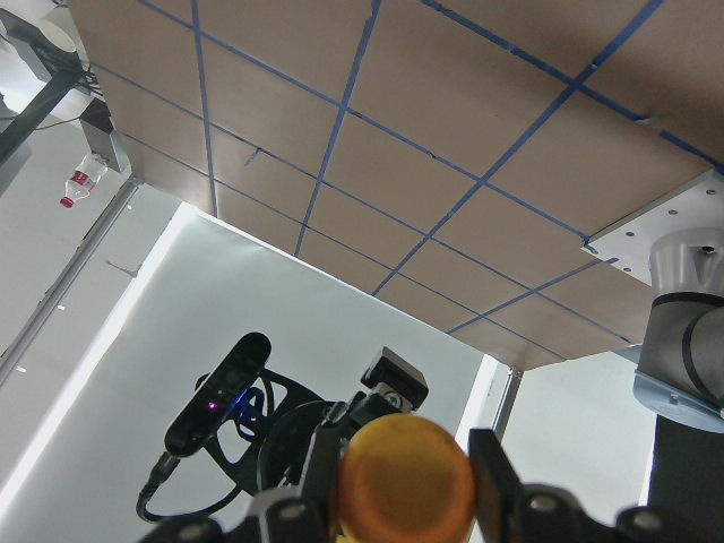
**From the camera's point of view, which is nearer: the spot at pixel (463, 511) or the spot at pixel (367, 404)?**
spot at pixel (463, 511)

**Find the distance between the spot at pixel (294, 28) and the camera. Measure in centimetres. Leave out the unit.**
68.7

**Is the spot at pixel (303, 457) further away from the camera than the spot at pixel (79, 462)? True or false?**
False.

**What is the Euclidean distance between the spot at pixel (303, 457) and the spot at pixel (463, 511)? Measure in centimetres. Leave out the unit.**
16.9

